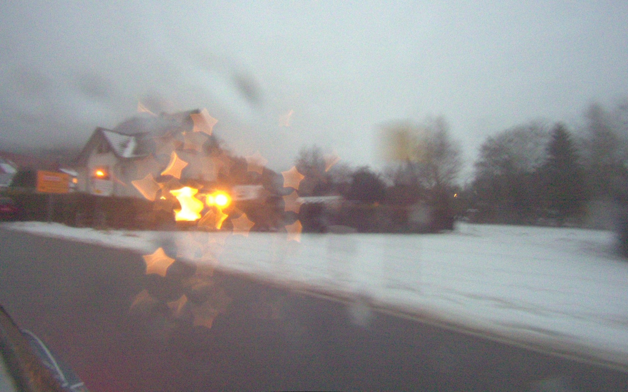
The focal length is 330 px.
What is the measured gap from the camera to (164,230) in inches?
934

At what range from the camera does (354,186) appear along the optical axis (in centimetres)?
3513

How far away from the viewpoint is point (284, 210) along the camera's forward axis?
86.5ft

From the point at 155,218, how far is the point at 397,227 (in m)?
18.7

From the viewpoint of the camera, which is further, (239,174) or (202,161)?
(239,174)

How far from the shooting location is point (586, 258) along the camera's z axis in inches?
722

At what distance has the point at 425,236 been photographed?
2577 cm

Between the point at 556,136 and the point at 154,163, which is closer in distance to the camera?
the point at 154,163

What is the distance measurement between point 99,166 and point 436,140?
33048mm

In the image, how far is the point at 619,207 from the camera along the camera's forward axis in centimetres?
2149

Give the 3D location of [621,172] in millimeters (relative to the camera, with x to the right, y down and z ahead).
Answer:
(19107, -1315, 19966)

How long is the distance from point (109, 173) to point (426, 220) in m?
28.9

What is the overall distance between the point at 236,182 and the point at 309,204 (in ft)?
51.1

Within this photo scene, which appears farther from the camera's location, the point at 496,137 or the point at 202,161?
the point at 496,137

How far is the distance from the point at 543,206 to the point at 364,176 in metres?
24.2

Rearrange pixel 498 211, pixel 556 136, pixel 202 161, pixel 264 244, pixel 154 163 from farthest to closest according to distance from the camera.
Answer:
pixel 498 211 > pixel 556 136 > pixel 202 161 > pixel 154 163 > pixel 264 244

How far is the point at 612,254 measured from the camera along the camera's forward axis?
771 inches

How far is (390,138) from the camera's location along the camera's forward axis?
510 cm

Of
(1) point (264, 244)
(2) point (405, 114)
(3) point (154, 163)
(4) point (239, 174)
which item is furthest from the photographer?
(4) point (239, 174)

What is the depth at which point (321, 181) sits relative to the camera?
37727 millimetres

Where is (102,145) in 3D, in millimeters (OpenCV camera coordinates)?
(-20213, -4714, 31920)

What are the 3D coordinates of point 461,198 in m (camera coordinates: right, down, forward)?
(13.53, 0.30, 29.03)

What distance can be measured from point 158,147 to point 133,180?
4039 millimetres
